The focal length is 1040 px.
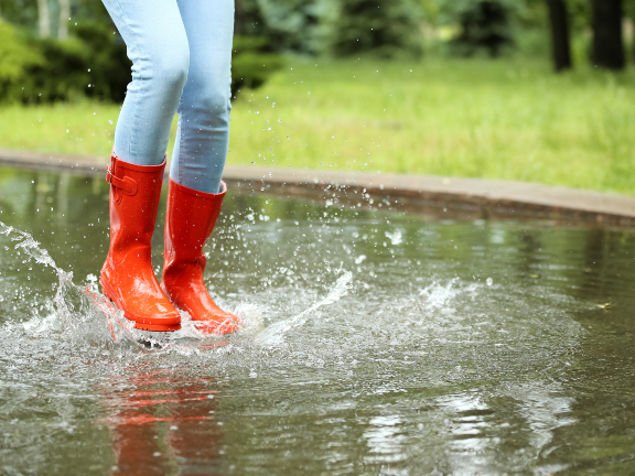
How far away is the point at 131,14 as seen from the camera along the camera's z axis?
288 centimetres

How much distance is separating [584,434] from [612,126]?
336 inches

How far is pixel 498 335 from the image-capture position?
3265 millimetres

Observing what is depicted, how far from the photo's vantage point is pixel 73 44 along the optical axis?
585 inches

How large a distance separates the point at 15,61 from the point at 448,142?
23.1ft

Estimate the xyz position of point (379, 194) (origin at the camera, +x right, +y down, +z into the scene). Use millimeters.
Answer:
(423, -296, 7047)

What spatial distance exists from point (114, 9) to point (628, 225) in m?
3.88

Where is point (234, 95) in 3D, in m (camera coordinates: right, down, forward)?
(-1.18, -2.03, 14.69)

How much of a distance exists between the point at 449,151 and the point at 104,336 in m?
6.55

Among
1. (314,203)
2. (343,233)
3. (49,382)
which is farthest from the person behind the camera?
(314,203)

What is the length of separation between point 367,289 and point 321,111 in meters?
9.32

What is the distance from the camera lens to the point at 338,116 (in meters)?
12.5

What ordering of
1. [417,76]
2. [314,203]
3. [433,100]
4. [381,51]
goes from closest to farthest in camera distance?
[314,203]
[433,100]
[417,76]
[381,51]

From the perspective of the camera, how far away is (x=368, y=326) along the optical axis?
335 cm

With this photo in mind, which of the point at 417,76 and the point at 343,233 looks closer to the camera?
the point at 343,233

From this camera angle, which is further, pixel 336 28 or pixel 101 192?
pixel 336 28

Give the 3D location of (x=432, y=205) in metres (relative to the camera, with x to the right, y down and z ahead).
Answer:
(0.75, -0.21, 6.74)

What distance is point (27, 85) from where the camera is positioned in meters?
14.0

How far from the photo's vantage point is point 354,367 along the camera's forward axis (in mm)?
2832

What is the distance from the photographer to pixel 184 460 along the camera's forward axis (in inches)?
82.0

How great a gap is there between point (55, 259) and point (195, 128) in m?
1.67

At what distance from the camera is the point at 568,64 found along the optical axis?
2250 cm

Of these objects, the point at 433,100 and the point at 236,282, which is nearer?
the point at 236,282
